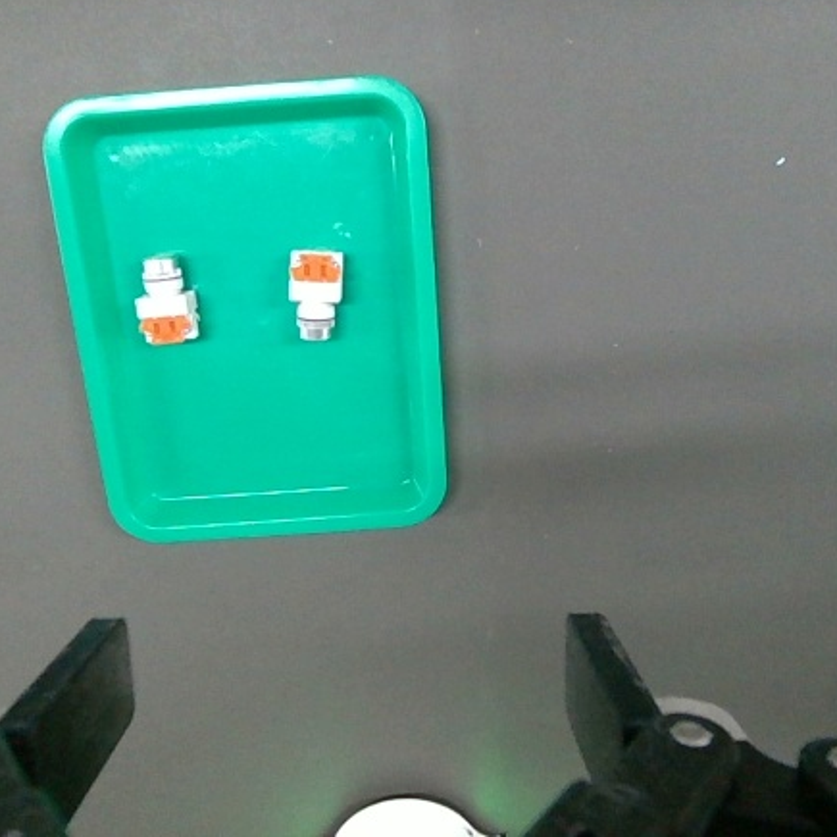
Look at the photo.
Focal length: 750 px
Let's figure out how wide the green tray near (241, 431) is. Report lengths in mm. About 262 mm
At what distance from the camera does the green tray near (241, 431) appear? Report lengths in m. About 0.592 m
